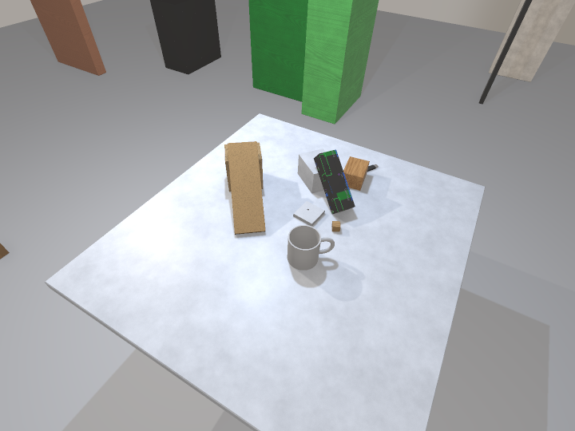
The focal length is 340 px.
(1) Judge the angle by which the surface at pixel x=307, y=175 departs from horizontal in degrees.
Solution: 90
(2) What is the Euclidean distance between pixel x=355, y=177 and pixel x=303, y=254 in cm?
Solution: 34
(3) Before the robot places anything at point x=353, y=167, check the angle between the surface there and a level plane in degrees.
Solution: 0
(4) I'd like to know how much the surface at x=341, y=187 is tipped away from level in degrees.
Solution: 37
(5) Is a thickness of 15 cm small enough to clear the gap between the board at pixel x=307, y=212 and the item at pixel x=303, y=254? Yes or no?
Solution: No
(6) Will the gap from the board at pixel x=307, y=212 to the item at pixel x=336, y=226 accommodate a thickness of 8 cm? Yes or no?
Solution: No
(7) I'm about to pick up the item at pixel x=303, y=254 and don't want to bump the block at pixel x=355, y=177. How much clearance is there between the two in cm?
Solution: 26
